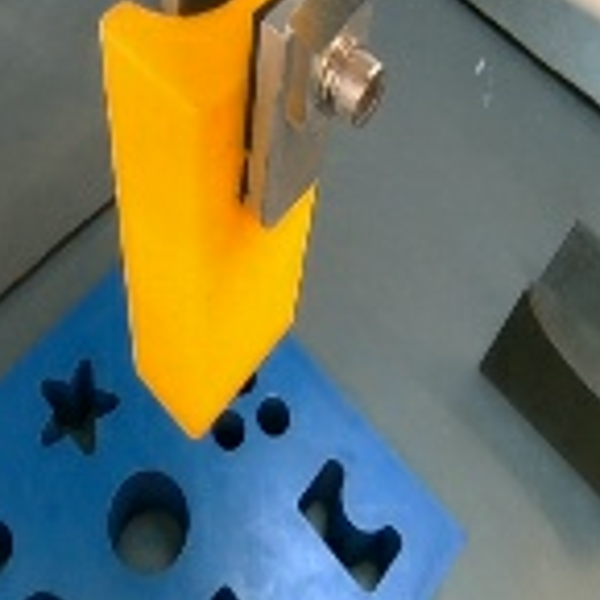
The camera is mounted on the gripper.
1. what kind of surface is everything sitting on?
a plain grey surface
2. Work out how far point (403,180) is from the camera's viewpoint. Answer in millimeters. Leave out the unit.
529
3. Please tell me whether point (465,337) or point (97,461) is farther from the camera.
point (465,337)
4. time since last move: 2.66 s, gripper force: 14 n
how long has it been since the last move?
it's been 2.66 s since the last move.
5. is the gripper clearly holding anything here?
no, nothing that can be seen
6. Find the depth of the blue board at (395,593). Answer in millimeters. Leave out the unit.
345
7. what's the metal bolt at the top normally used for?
fastening parts together
